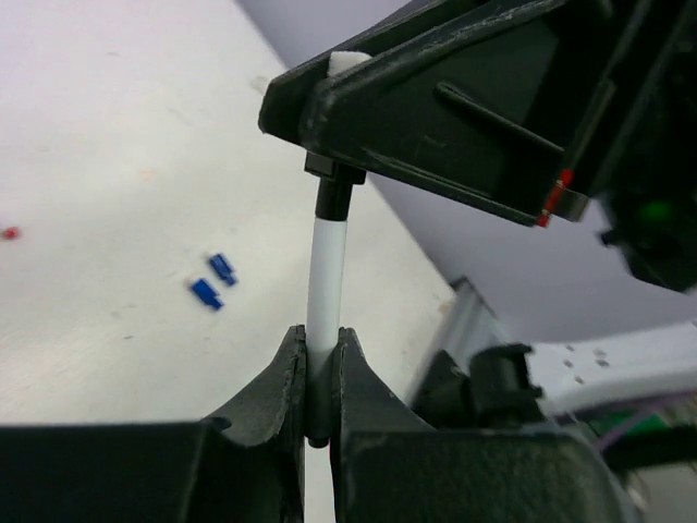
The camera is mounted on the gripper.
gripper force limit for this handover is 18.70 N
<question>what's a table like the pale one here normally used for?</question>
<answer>putting things on or working at</answer>
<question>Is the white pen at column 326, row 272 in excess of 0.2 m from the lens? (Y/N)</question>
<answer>N.</answer>
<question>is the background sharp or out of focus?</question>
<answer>out of focus</answer>
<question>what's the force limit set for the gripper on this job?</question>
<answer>the gripper force limit is 18.70 N.</answer>
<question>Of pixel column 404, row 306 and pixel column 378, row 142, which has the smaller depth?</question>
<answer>pixel column 378, row 142</answer>
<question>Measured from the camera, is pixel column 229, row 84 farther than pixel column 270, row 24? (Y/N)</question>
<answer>N.</answer>
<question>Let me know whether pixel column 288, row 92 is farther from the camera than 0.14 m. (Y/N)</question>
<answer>N.</answer>
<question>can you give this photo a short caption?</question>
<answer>a slim white and black stick between two black grippers above a pale surface.</answer>
